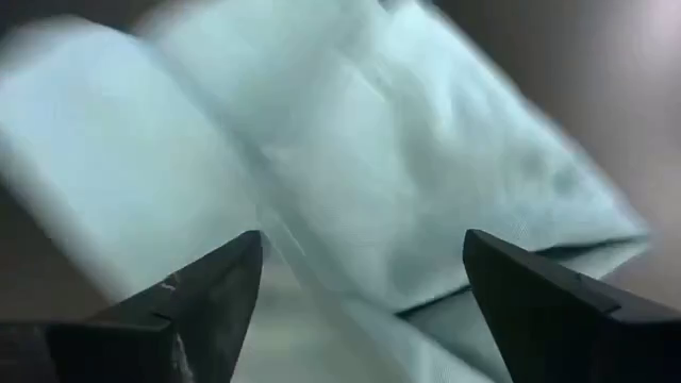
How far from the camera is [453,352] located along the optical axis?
0.147 m

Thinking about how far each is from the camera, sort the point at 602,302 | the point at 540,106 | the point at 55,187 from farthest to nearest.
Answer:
the point at 540,106, the point at 55,187, the point at 602,302

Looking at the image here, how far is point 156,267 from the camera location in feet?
0.458

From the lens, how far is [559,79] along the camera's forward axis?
0.609 feet

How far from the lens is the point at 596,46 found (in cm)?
18.9

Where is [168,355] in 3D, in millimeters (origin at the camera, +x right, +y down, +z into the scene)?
(-28, 26, 55)

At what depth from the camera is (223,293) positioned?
7.6 centimetres

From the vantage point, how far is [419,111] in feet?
0.488

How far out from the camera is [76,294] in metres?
0.152

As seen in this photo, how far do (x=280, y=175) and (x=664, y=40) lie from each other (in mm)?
229

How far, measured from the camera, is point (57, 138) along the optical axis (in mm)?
137

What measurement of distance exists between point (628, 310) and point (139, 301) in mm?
88

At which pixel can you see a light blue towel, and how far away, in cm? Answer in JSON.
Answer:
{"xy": [351, 160], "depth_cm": 14.8}

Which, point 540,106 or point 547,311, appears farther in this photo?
point 540,106

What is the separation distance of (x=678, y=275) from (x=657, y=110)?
0.297 feet

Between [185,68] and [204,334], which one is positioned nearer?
[204,334]

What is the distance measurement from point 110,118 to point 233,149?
2.00 inches

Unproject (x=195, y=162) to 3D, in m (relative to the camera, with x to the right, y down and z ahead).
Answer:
(-0.060, -0.012, 0.143)
